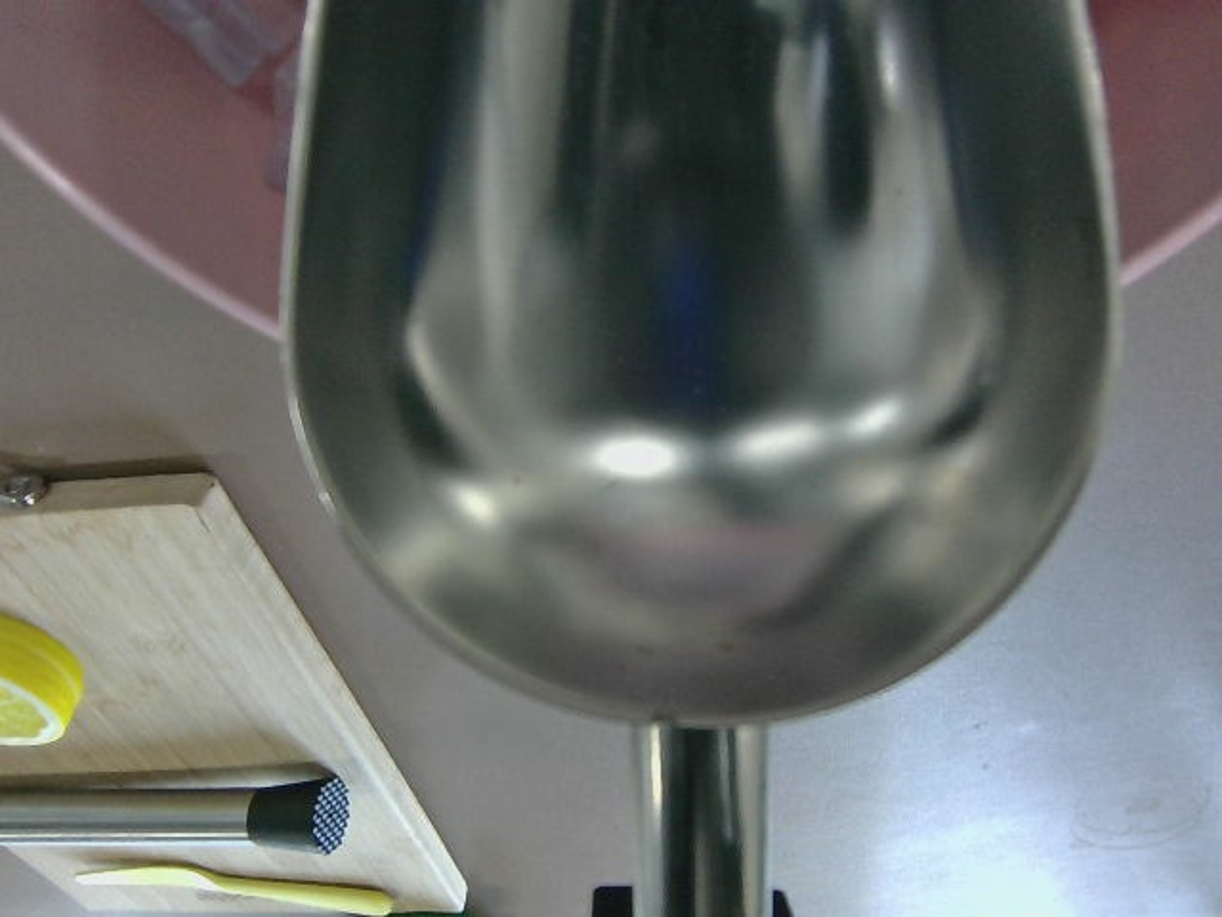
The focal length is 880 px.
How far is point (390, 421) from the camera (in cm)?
11.7
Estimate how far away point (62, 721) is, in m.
0.340
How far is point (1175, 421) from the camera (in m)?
0.259
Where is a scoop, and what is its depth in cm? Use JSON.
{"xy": [701, 314], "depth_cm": 12.2}
